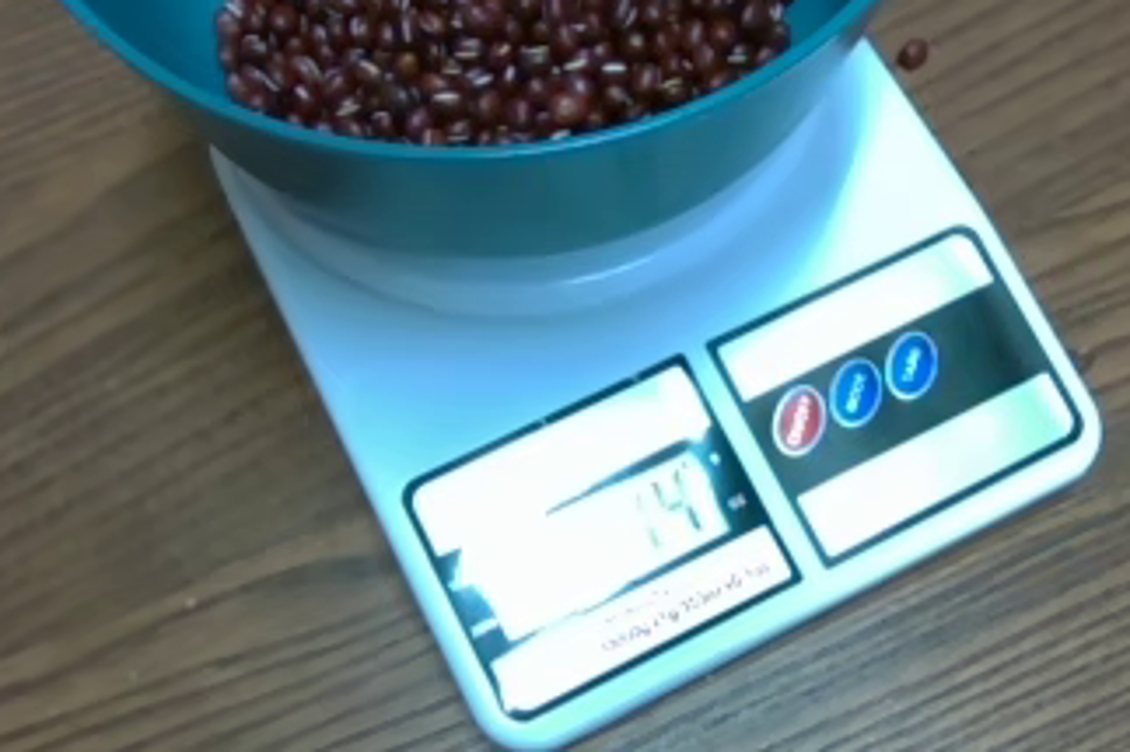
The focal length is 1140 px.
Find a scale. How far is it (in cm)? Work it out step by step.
Location: (683, 421)
Edge pixels: (357, 467), (952, 170)
Size in pixels = sqrt((952 - 357)^2 + (467 - 170)^2) = 665 px
Real size ≈ 15.1 cm
Depth = focal length * real size / size in pixels = 1140 * 15.1 / 665 = 25.9 cm
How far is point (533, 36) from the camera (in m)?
0.23
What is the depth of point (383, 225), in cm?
20.2
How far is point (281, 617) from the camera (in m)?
0.25
